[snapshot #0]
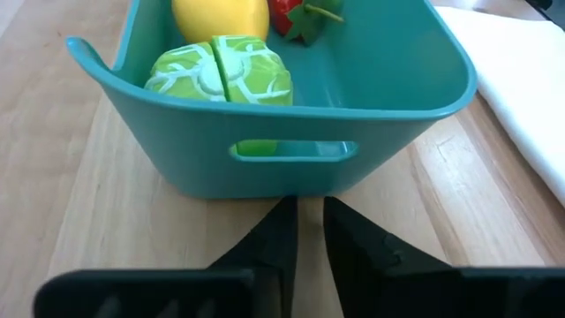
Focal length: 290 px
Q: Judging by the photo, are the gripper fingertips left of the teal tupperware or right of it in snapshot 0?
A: Left
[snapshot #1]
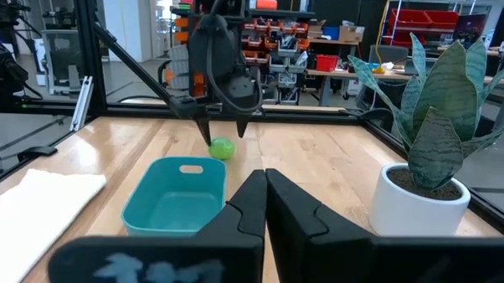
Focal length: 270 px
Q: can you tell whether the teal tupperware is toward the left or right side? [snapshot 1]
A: Left
